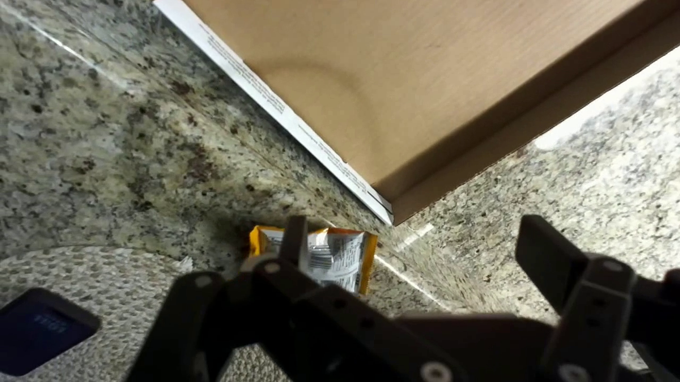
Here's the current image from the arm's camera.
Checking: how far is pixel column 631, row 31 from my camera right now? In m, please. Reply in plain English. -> In camera coordinates, pixel column 631, row 31 has a depth of 0.373 metres.
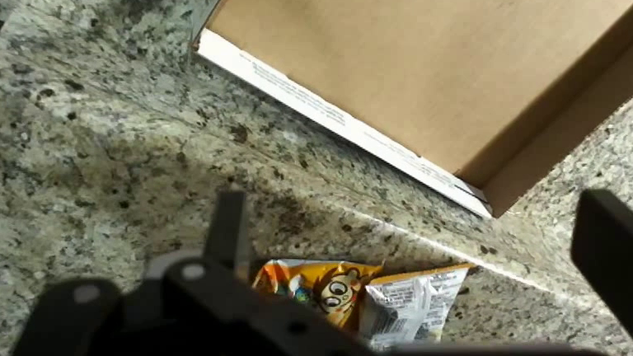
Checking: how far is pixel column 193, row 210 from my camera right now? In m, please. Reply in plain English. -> In camera coordinates, pixel column 193, row 210 has a depth of 0.397 metres.
